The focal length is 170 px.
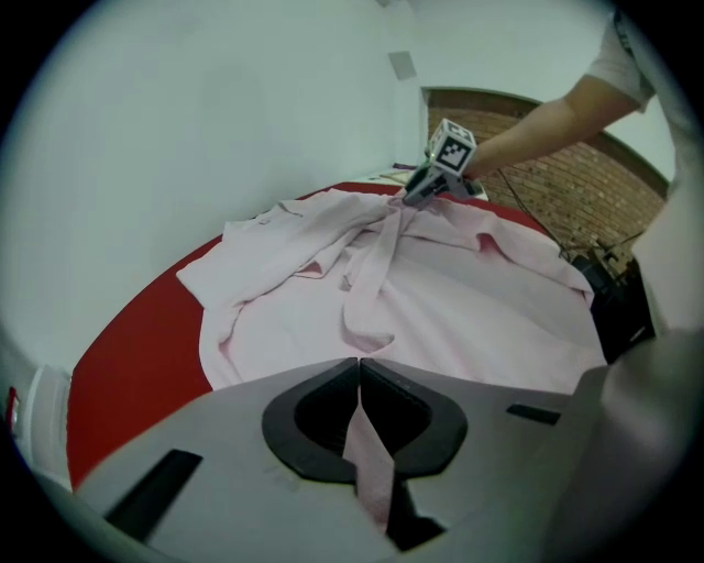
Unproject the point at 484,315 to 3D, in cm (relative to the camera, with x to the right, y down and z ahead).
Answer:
(13.0, 3.7, 14.2)

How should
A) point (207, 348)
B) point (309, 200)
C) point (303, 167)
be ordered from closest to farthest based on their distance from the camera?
point (207, 348) < point (309, 200) < point (303, 167)

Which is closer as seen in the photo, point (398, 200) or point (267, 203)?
point (398, 200)

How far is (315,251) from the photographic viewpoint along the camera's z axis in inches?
9.06

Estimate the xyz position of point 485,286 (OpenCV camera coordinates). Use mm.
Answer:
(156, 9, 170)

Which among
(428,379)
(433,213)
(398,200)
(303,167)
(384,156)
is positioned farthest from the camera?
(384,156)

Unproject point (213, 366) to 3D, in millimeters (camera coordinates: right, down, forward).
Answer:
(-121, 75, 106)

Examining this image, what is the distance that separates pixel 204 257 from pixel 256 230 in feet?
0.438

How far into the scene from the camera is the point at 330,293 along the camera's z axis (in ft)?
0.587

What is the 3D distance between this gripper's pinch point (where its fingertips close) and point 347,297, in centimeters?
6.7

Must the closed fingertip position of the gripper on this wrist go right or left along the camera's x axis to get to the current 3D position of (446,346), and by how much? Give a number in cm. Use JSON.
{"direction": "right", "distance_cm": 6.7}

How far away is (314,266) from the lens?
215 millimetres

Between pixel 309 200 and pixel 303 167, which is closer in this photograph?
pixel 309 200

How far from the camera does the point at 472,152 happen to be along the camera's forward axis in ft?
0.705

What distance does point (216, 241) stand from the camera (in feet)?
1.167

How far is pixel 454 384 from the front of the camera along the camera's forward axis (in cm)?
6.6

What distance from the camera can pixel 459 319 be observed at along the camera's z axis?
14.2cm

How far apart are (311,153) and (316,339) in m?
0.684

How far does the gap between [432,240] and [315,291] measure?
0.202 m

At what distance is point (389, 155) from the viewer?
0.995 meters

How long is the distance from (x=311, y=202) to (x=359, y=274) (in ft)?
1.191

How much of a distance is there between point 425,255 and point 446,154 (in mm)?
201

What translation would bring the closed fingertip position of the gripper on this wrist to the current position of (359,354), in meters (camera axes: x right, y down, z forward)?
(-0.005, 0.005, 0.011)

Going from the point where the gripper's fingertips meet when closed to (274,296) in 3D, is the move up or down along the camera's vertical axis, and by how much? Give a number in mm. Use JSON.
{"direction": "up", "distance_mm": 33}

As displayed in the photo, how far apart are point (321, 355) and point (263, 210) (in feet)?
1.733

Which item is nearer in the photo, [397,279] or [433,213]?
[397,279]

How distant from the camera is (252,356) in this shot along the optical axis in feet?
0.403
